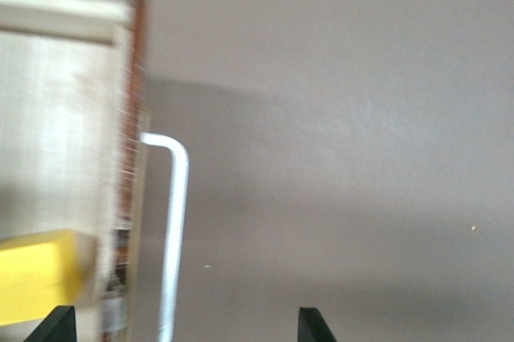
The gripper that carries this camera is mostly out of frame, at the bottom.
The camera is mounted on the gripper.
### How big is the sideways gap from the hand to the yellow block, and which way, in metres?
left 0.105

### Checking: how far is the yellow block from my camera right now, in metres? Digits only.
0.239

